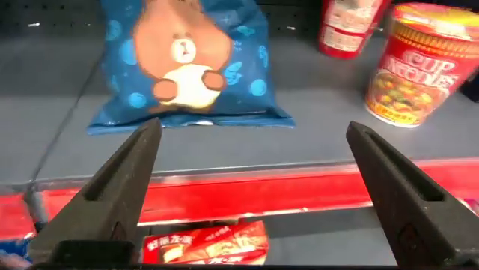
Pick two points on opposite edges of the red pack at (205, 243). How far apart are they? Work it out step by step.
Real size ≈ 25.3 cm
Opposite edges: (143, 243), (268, 243)
Size in the image = 268 - 143 = 125 px
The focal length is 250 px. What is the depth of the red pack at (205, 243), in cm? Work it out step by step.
Depth = focal length * real size / size in the image = 250 * 25.3 / 125 = 50.6 cm
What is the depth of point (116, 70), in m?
0.230
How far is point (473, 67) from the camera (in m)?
0.222
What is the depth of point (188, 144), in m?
0.245
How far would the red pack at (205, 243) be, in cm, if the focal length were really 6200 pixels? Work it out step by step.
Depth = focal length * real size / size in the image = 6200 * 25.3 / 125 = 1254.9 cm
